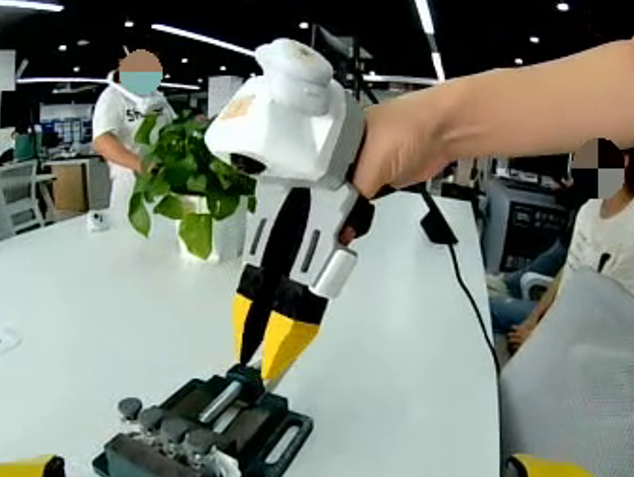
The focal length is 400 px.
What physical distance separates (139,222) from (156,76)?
1030 millimetres

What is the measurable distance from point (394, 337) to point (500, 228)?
2.096 m

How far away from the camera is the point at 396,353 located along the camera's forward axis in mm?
410

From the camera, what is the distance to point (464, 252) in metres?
0.794

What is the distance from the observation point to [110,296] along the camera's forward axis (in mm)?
508

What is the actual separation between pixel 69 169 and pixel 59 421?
12.720 ft

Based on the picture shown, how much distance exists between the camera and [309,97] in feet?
0.615

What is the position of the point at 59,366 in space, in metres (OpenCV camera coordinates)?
(-0.267, 0.127, 0.334)

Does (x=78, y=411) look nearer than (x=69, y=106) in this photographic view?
Yes

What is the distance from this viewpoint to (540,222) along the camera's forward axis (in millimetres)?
2134

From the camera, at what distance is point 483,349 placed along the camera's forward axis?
424 mm

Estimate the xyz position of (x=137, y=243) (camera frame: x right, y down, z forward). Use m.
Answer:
(-0.369, 0.003, 0.760)

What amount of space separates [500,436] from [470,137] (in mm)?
265

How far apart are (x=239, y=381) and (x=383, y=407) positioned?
12.9 centimetres

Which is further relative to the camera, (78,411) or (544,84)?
(78,411)

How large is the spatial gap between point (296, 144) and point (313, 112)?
0.062 ft

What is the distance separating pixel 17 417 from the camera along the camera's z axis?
0.815 ft

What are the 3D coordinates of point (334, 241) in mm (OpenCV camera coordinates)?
(9, 1, 220)

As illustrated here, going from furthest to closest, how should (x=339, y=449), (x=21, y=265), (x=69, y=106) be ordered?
(x=69, y=106) → (x=21, y=265) → (x=339, y=449)

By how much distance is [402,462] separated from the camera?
0.840 feet

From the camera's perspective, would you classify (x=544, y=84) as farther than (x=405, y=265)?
No

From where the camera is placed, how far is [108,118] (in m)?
1.288

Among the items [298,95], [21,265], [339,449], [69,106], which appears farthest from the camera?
[69,106]
